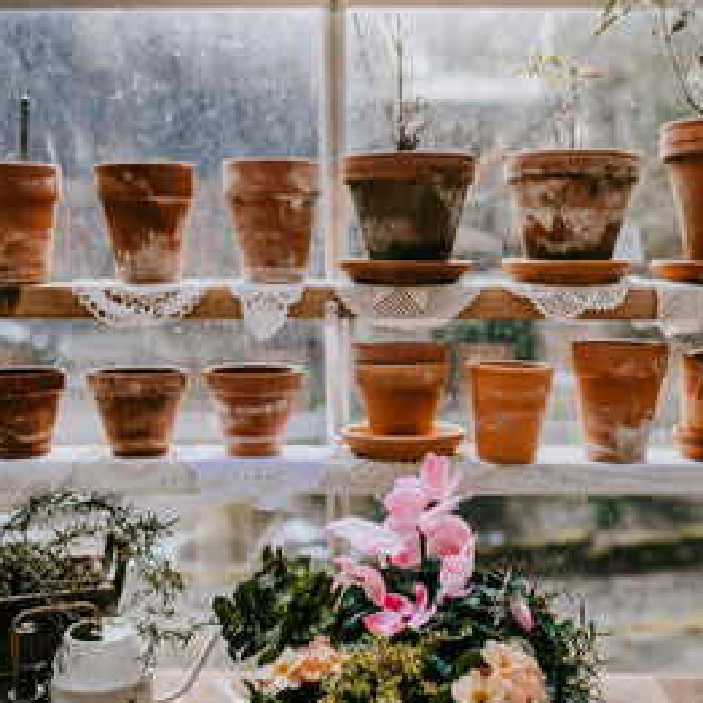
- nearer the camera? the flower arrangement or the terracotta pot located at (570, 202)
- The flower arrangement.
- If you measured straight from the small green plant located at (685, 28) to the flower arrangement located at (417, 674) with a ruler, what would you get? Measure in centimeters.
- 86 cm.
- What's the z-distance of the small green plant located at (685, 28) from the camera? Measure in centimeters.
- 151 cm.
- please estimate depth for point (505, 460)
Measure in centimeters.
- 141 cm.
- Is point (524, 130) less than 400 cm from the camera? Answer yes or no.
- Yes.
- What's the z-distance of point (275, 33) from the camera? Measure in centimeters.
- 155 cm.
